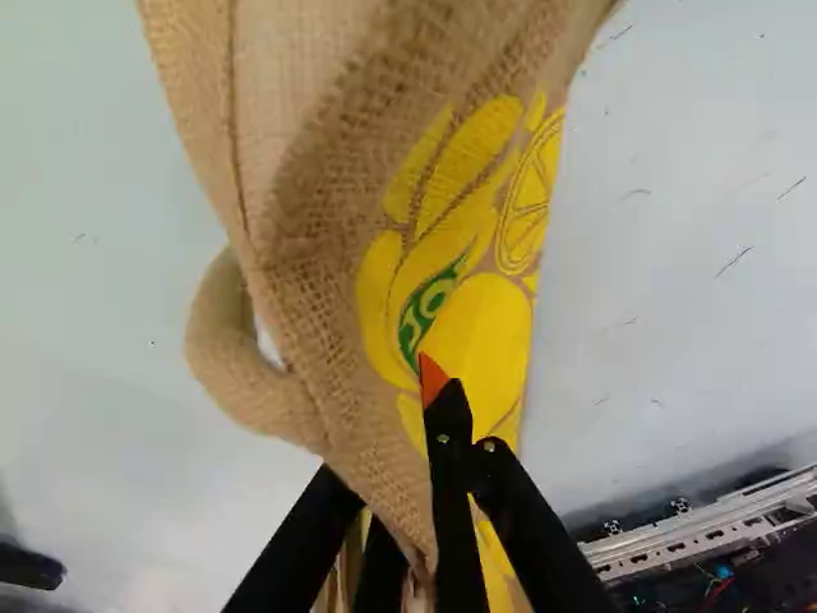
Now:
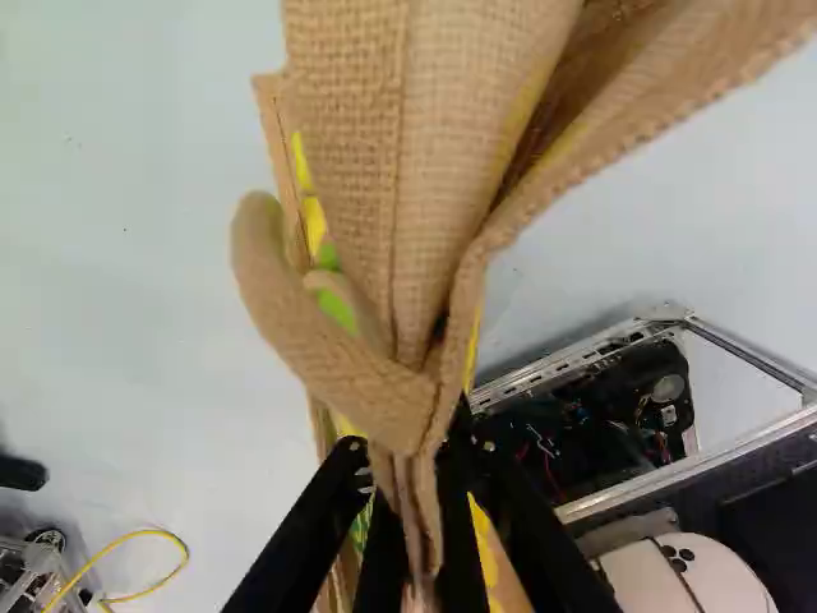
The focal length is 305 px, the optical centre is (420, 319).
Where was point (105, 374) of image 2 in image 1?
[127, 487]
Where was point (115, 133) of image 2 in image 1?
[142, 228]
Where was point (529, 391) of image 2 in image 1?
[667, 564]
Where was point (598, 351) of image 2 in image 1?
[765, 518]
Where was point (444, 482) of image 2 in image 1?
on the gripper
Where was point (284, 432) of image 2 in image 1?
hidden
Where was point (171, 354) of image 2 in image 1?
[205, 473]
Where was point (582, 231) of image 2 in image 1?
[756, 357]
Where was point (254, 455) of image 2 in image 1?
hidden
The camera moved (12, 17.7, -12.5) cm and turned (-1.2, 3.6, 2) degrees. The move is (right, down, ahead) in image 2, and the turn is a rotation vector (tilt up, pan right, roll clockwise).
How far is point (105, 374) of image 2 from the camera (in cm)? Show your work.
Same point in image 1: (127, 487)
Lens distortion: too large to triangulate
Estimated depth ≈ 58.9 cm
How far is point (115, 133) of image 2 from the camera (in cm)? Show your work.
Same point in image 1: (142, 228)
Lens distortion: too large to triangulate
Estimated depth ≈ 42.7 cm
